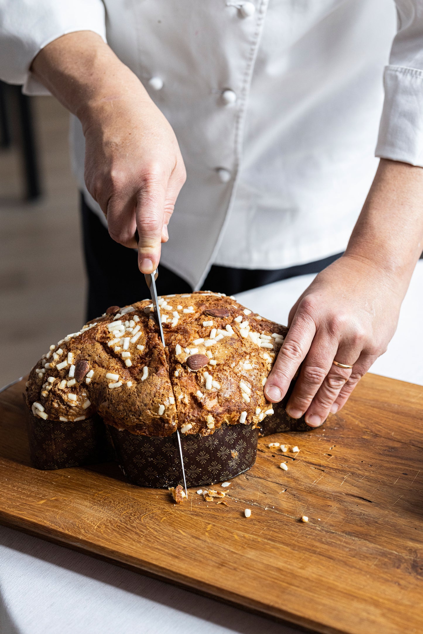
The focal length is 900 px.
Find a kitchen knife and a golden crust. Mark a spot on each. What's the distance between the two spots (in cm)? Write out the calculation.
Kitchen knife: at (157, 316), depth ~ 90.6 cm
Golden crust: at (164, 368), depth ~ 87.1 cm
Difference in the image plane ~ 5.1 cm
Depth difference = 90.6 - 87.1 = 3.5 cm
Total distance = sqrt(difference in the image plane**2 + depth difference**2) = sqrt(5.1**2 + 3.5**2) = 6.2 cm
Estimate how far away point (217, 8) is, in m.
0.989
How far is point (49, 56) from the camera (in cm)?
95.5
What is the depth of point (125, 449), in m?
0.874
